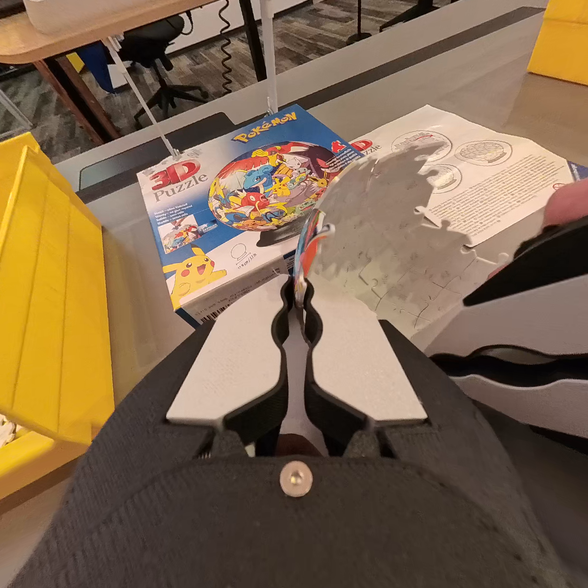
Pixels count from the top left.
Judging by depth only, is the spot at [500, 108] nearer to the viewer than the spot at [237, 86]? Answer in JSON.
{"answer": true}
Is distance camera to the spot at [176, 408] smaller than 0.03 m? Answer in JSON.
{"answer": false}
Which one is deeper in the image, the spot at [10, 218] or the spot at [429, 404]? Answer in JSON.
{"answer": "spot at [10, 218]"}
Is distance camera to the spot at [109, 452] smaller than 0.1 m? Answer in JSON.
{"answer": true}
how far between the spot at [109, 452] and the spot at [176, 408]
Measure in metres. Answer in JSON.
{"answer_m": 0.015}
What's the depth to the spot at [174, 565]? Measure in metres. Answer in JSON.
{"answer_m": 0.039}
